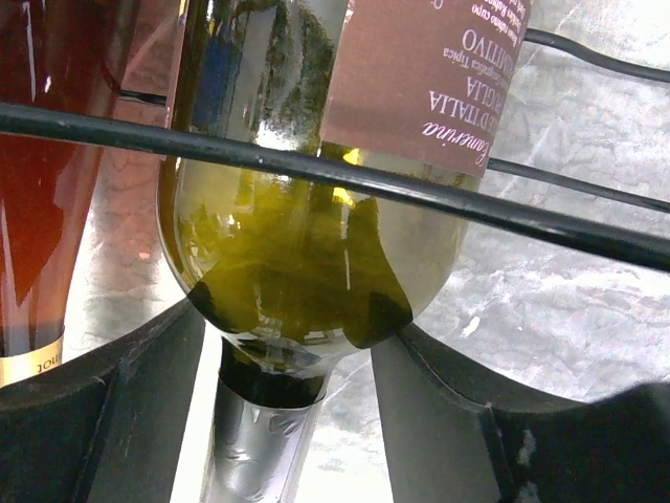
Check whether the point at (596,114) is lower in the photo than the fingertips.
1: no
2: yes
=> 1: no
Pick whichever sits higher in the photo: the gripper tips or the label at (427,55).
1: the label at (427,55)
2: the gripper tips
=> 1: the label at (427,55)
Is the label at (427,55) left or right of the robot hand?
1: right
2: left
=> 1: right
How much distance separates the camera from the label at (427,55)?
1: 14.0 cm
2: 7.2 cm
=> 2: 7.2 cm
